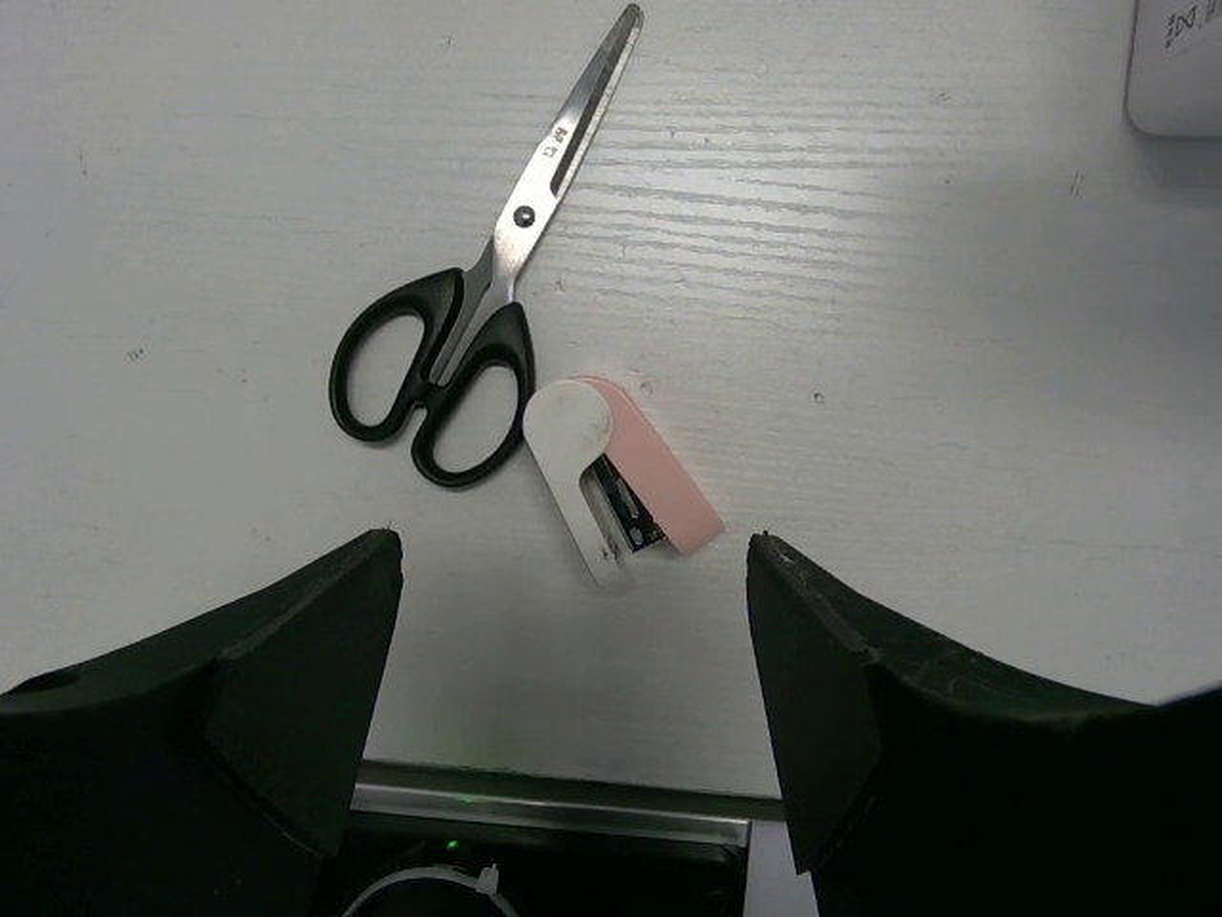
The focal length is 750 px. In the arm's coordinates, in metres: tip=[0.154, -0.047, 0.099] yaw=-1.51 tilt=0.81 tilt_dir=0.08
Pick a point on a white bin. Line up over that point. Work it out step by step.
White bin: pixel (1175, 67)
Going straight down, the gripper lands at: (586, 506)
Gap right in the image ≈ 0.159 m
Gap up in the image ≈ 0.120 m
Image right, in the arm's axes = (cos(yaw), sin(yaw)) = (cos(-1.51), sin(-1.51)) = (0.061, -0.998)
Image up, in the arm's axes = (-sin(yaw), cos(yaw)) = (0.998, 0.061)
Move = gap right × image right + gap up × image up = 0.159 × (0.061, -0.998) + 0.120 × (0.998, 0.061) = (0.129, -0.151) m
Target = tip + move = (0.154, -0.047) + (0.129, -0.151) = (0.283, -0.198) m
Length of the move = √(0.129² + (-0.151)²) = 0.199 m
Lined up already (within 0.02 m)? 0.199 ≥ 0.02, so no
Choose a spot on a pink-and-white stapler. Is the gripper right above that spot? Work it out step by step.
Pink-and-white stapler: pixel (615, 482)
Going straight down, the gripper lands at: (586, 506)
Gap right in the image ≈ 0.008 m
Gap up in the image ≈ 0.007 m
Image right, in the arm's axes = (cos(yaw), sin(yaw)) = (cos(-1.51), sin(-1.51)) = (0.061, -0.998)
Image up, in the arm's axes = (-sin(yaw), cos(yaw)) = (0.998, 0.061)
Move = gap right × image right + gap up × image up = 0.008 × (0.061, -0.998) + 0.007 × (0.998, 0.061) = (0.007, -0.008) m
Target = tip + move = (0.154, -0.047) + (0.007, -0.008) = (0.161, -0.055) m
Length of the move = √(0.007² + (-0.008)²) = 0.011 m
Lined up (within 0.02 m)? 0.011 < 0.02, so yes
